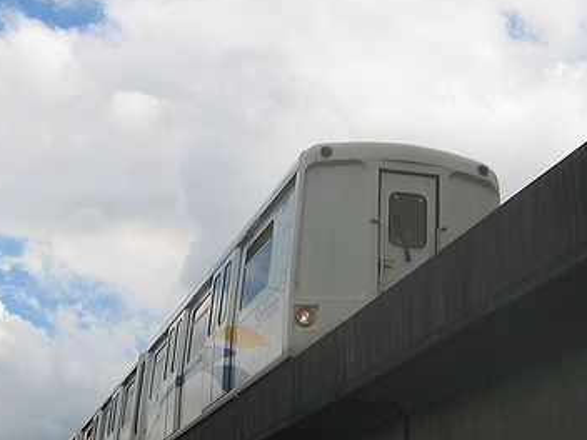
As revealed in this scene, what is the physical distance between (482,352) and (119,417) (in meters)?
17.1

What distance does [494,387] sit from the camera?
8.10 meters

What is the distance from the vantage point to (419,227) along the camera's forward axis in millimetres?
13700

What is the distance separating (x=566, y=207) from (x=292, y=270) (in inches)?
249

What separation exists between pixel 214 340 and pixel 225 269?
866 mm

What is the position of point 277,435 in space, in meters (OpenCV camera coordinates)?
(-0.13, 1.81, 11.12)

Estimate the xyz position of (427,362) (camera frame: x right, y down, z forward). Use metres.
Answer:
(0.82, 0.88, 8.24)

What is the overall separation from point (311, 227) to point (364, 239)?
0.56 metres

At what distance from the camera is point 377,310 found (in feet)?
29.4

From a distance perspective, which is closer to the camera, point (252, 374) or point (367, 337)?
point (367, 337)

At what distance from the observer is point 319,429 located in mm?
10522

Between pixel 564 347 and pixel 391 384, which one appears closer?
pixel 564 347

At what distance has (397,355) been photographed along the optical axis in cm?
839

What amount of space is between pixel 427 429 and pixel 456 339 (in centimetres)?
150

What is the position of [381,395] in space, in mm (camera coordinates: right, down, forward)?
(596, 1203, 9125)

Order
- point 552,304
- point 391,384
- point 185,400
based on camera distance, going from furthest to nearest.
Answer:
point 185,400
point 391,384
point 552,304

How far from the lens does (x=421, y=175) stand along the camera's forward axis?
13823 mm

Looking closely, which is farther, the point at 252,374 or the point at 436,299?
the point at 252,374

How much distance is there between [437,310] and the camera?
7.93m

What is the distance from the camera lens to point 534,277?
677cm

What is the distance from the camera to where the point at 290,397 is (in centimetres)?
1071

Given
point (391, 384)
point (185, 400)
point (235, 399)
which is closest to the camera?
point (391, 384)

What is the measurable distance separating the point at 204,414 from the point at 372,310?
6.48 meters
